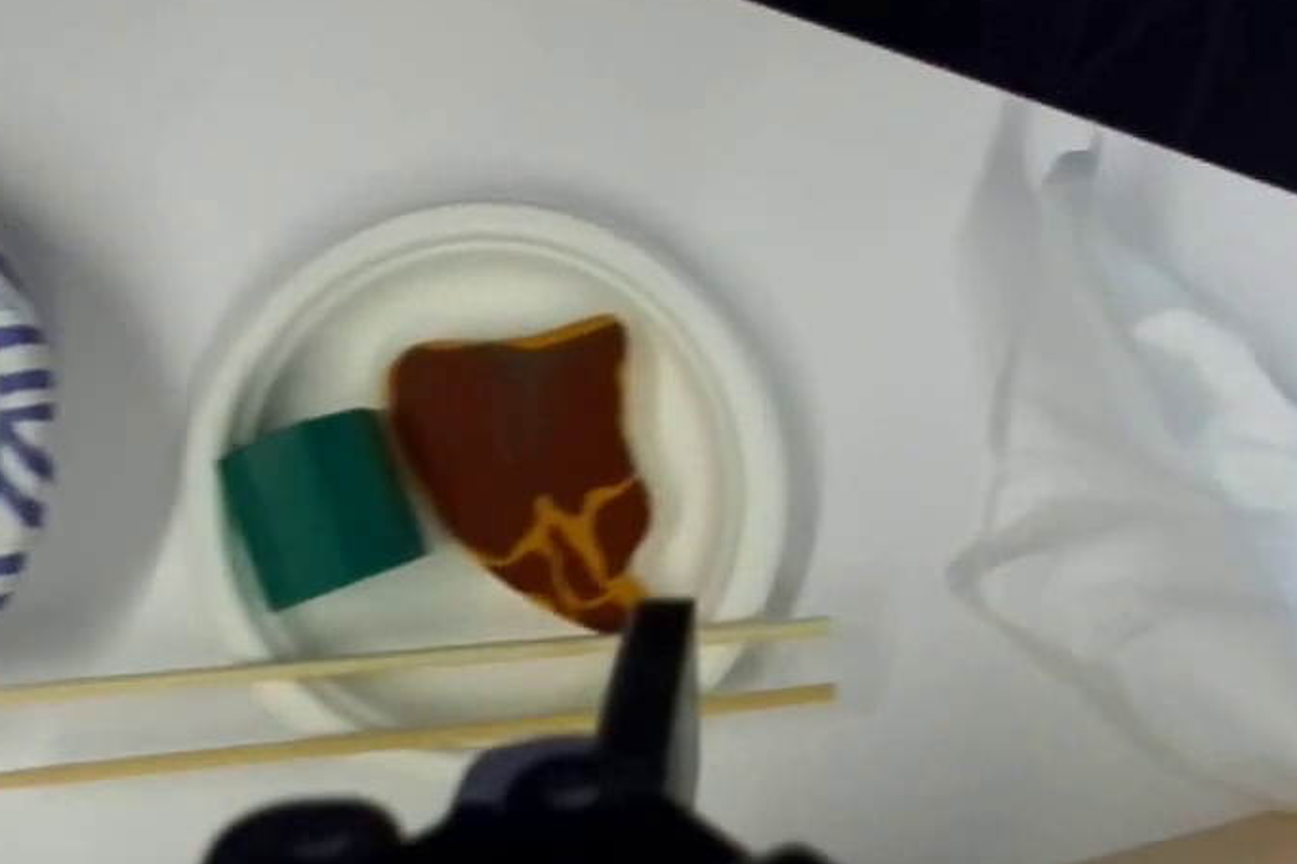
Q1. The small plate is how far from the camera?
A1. 357 mm.

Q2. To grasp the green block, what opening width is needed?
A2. 43 mm.

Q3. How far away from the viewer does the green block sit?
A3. 339 mm.

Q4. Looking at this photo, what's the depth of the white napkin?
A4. 365 mm.

